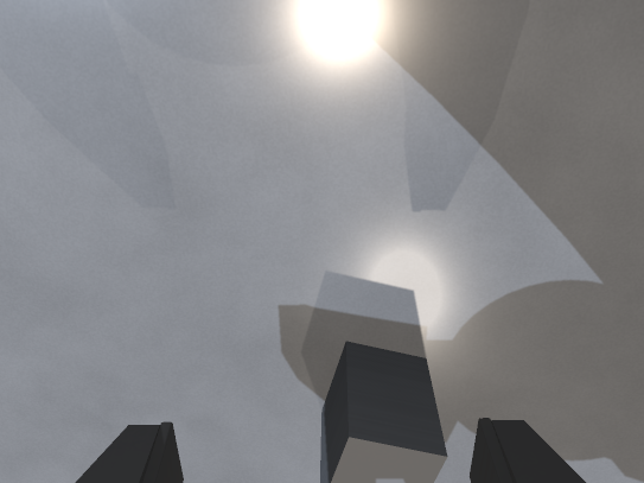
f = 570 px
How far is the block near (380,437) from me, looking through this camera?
around 14.2 cm
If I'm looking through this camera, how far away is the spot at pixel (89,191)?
around 15.0 cm
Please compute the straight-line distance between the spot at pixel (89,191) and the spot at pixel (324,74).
around 7.0 cm
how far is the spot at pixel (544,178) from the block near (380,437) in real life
around 7.8 cm
